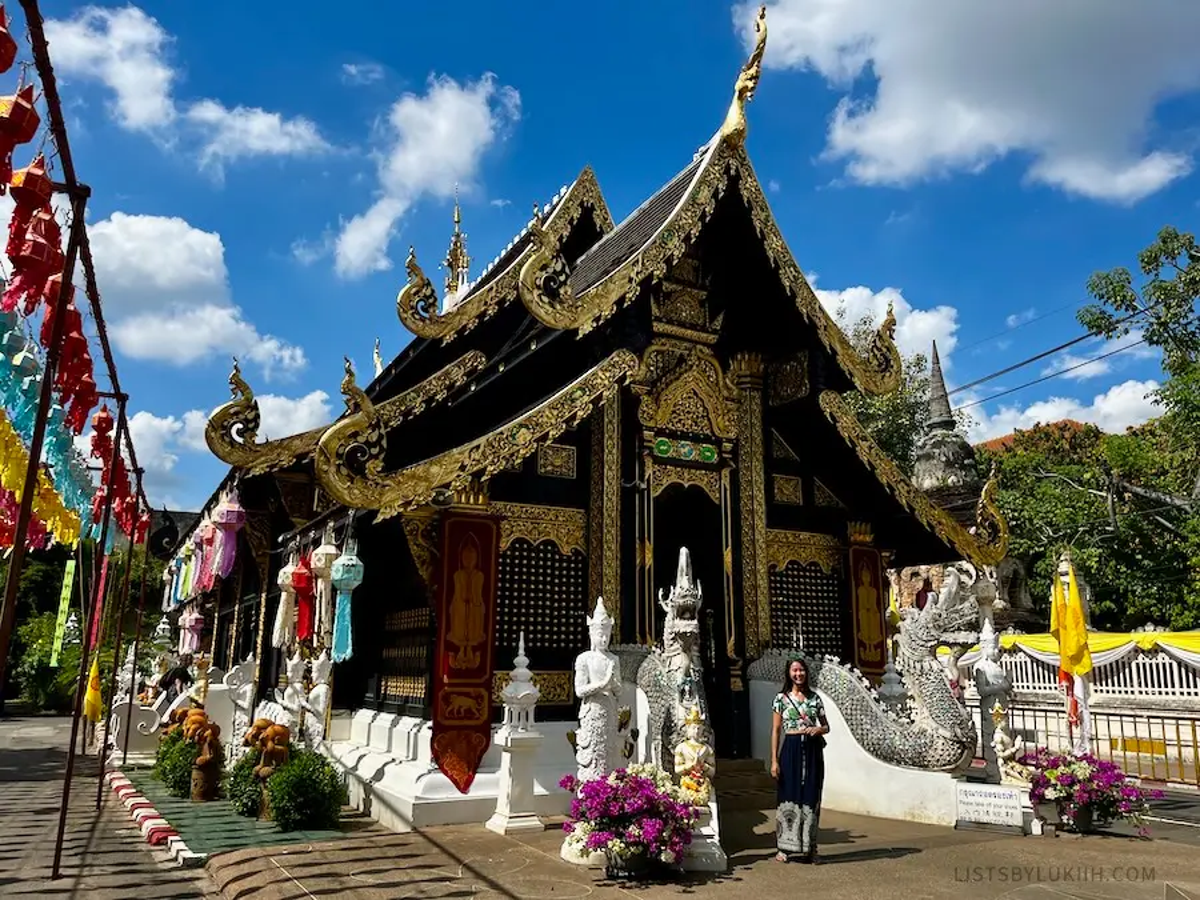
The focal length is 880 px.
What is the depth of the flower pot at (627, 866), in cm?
560.7
